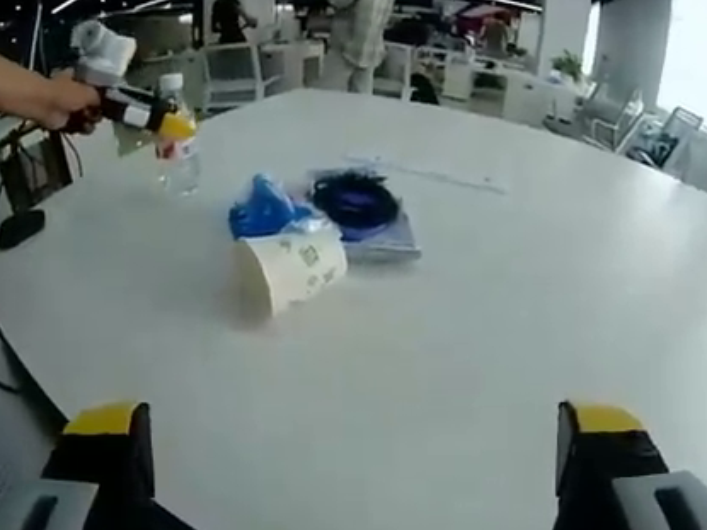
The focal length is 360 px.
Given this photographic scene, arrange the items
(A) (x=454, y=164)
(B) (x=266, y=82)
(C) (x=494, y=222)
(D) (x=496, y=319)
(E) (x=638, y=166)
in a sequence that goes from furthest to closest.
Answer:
(B) (x=266, y=82) → (E) (x=638, y=166) → (A) (x=454, y=164) → (C) (x=494, y=222) → (D) (x=496, y=319)

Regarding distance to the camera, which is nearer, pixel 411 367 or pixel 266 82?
pixel 411 367

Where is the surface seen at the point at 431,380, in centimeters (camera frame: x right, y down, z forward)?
(6.0, 8.9, 26.3)

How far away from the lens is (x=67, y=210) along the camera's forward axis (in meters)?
0.451

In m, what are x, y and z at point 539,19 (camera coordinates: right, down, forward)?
(2.836, -3.691, 3.984)

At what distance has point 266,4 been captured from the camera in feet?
14.872

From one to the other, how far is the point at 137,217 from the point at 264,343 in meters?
0.308

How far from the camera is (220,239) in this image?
40.4 cm

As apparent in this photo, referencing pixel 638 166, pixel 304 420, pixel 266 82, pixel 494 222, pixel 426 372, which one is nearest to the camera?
pixel 304 420

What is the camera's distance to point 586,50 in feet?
12.340

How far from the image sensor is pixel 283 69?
275.0 cm

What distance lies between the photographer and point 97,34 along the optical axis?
27.4 centimetres

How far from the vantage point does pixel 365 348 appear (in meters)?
0.288

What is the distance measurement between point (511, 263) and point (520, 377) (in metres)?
0.166

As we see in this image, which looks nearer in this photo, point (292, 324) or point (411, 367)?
point (411, 367)

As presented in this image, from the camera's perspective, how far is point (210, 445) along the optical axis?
0.207 meters

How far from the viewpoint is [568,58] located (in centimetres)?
260.9

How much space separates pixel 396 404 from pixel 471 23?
20.045 feet

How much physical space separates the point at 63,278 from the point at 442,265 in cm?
44.2

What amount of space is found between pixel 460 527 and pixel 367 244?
0.286 meters

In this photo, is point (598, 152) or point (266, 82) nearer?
point (598, 152)

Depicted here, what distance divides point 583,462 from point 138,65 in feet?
20.475

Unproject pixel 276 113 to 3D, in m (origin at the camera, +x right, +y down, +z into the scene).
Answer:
(-0.204, -0.404, 0.886)
